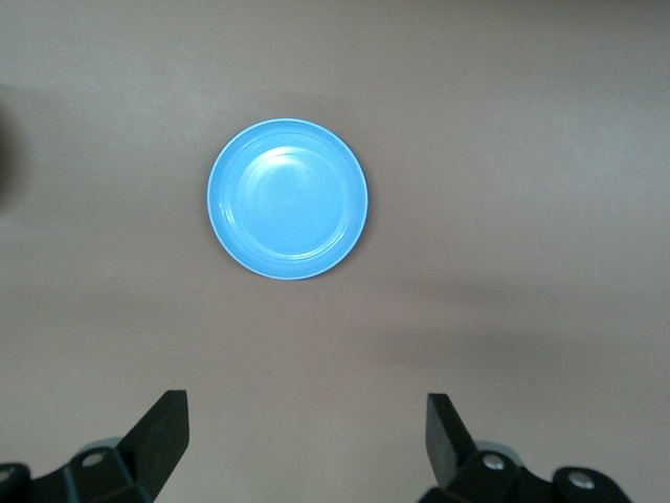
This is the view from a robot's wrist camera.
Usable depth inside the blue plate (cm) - 1.4 cm
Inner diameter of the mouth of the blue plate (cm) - 18.8 cm
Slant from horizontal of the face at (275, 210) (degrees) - 1°
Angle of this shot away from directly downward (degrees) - 10°
